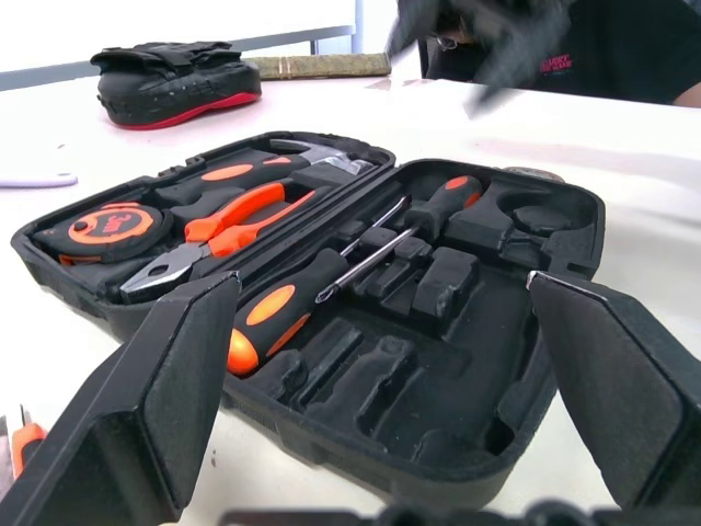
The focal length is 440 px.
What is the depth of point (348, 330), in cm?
19.5
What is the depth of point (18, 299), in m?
0.226
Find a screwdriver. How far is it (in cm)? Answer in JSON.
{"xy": [271, 318], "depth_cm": 18.6}
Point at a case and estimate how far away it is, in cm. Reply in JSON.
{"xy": [412, 386], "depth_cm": 17.4}
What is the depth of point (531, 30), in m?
0.216
